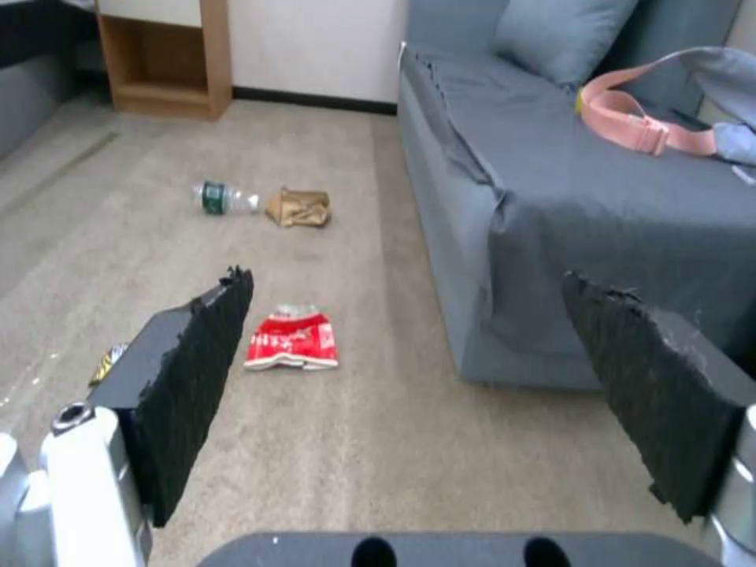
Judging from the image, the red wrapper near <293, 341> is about 15.6 centimeters long.
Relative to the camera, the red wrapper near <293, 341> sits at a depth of 73.6 centimeters.
